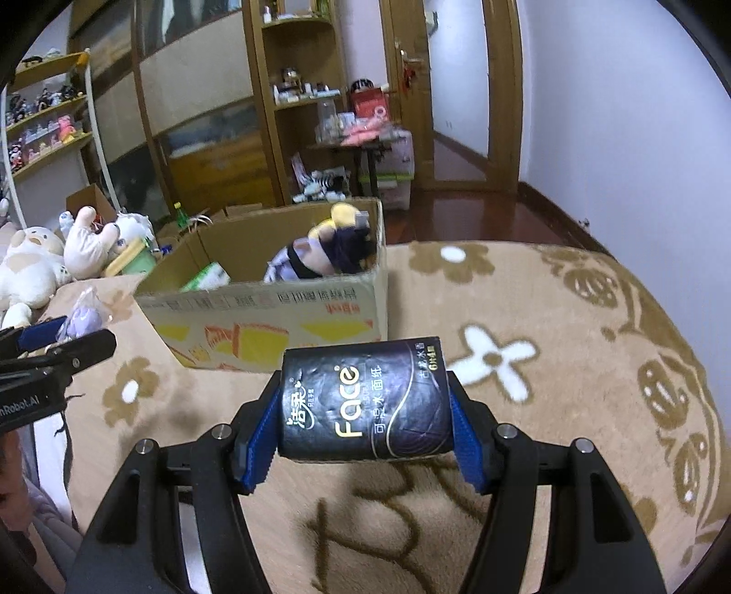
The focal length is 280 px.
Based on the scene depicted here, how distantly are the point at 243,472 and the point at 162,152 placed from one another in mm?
1730

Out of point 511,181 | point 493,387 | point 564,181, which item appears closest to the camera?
point 493,387

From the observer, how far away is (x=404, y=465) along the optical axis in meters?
0.184

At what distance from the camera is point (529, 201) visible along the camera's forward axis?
167.1cm

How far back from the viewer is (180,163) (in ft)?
3.851

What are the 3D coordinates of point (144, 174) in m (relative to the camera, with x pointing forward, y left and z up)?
(1.206, 1.353, 0.797)

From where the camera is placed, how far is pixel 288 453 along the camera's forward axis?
0.292ft

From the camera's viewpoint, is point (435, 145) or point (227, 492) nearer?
point (227, 492)

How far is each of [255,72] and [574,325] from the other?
1387 mm

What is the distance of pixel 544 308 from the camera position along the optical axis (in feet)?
0.907

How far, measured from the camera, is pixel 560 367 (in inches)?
8.47

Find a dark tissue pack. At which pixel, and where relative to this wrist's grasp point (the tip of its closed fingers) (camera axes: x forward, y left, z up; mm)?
(366, 402), offset (-36, 0, 2)

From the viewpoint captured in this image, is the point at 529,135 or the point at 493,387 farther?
the point at 529,135

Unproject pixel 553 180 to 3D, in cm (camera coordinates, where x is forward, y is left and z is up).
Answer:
(135.3, -118.9, 77.5)

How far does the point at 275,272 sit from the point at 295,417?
0.160m

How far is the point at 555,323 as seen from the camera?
10.09 inches

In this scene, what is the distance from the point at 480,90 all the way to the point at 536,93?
399 mm

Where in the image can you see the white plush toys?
[28, 274]

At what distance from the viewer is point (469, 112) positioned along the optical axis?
4.816 feet
